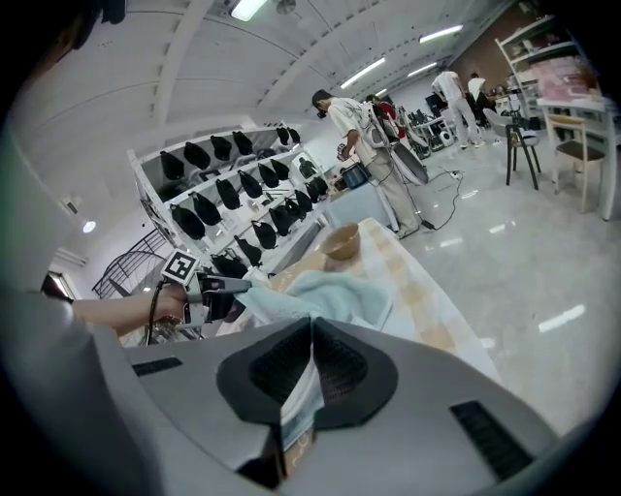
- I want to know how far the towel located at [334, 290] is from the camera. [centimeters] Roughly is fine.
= 28
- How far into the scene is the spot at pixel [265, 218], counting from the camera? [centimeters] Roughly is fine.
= 122
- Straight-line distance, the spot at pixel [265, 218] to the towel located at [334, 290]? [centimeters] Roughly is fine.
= 110
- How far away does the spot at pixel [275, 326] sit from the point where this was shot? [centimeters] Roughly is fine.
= 9
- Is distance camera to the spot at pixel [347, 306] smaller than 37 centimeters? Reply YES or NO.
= YES
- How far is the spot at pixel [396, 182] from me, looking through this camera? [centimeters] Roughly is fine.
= 116
